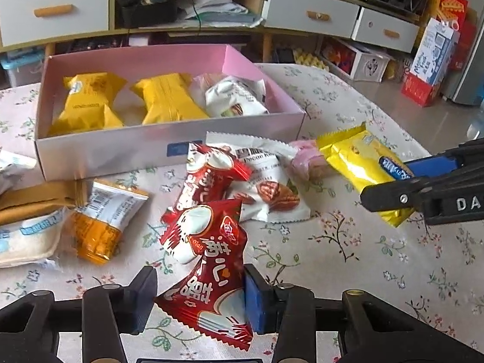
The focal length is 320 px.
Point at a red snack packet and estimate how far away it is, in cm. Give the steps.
Pixel: (208, 302)
Opposite edges: (197, 205), (205, 334)
Span in the image = sqrt((205 - 197)**2 + (334 - 205)**2) = 129 px
Physical span ~ 5.6 cm
Distance = focal length * physical span / span in the image = 320 * 5.6 / 129 = 13.9 cm
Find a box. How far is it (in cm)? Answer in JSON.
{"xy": [351, 61], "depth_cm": 133.5}
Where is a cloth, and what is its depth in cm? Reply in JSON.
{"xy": [459, 278], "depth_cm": 22.3}
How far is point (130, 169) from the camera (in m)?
0.276
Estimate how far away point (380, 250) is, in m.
0.242
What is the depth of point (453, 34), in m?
1.029
